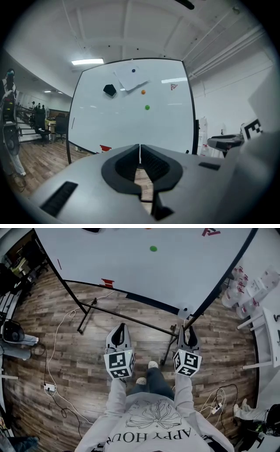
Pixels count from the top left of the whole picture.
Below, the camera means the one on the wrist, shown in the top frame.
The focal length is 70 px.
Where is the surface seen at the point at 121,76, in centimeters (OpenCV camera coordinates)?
(-16.3, -31.6, 54.1)

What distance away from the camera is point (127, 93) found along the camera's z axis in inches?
19.89

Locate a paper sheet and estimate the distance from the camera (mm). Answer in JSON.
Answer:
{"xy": [131, 77], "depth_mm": 527}

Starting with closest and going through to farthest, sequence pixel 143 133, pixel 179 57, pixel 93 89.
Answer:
pixel 143 133 → pixel 93 89 → pixel 179 57

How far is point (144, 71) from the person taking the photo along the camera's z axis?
525 millimetres

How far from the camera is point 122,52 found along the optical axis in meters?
2.241

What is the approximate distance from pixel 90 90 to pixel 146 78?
0.568 meters

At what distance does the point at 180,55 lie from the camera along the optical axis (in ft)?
6.682

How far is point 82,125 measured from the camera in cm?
51.4

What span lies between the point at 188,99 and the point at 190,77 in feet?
8.506

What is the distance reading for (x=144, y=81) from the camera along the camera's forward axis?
48.4 centimetres

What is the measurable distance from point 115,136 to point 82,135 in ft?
1.243

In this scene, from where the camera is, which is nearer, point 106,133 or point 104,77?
point 106,133

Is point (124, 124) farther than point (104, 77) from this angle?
No

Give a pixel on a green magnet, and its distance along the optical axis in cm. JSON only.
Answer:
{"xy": [146, 107], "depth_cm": 46.0}

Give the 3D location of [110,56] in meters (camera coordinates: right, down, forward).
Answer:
(-1.386, -2.565, 2.376)

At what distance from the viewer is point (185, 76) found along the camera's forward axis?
1.553 ft

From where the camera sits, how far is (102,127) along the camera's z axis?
0.482 meters

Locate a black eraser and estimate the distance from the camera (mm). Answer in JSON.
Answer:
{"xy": [109, 90], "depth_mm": 488}

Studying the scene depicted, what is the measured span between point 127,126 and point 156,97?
0.297m
